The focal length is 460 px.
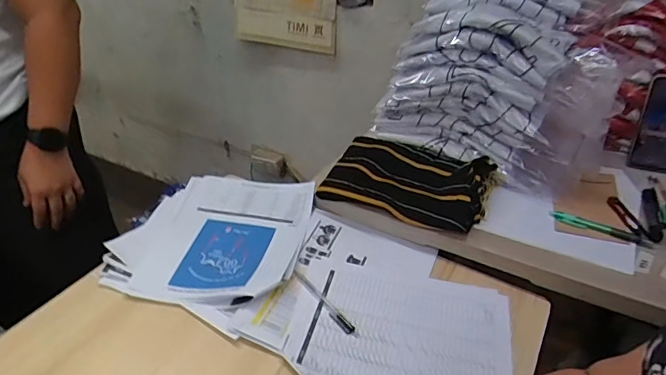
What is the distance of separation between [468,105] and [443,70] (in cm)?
7.2

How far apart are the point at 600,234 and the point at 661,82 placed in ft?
1.033

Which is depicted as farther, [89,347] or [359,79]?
[359,79]

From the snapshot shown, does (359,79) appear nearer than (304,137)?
Yes

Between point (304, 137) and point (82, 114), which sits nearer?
point (304, 137)

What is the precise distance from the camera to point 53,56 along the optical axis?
2.559 feet

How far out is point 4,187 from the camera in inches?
32.57

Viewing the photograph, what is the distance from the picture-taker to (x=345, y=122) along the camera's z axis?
1.641m

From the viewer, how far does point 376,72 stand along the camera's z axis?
137.4 cm

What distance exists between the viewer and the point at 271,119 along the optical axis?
1.727 metres

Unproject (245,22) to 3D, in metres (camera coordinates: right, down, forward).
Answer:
(-0.279, -0.524, 1.472)

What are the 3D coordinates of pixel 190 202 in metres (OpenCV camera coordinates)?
(-0.248, 0.027, 0.805)

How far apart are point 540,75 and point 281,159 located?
1.085 metres

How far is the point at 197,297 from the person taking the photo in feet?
2.087

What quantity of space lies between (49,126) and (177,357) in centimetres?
46.1

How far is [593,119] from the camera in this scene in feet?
2.374

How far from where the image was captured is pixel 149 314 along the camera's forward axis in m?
0.622

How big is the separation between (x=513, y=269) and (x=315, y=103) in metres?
1.078

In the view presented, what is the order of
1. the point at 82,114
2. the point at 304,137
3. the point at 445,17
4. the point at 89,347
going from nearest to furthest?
the point at 89,347 → the point at 445,17 → the point at 304,137 → the point at 82,114

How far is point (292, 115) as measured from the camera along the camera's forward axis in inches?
66.66

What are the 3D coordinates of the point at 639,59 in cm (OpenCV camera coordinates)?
(49.9, -21.0, 75.8)

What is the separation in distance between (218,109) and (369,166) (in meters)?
1.121

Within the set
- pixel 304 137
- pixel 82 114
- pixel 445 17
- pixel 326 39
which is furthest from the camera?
pixel 82 114
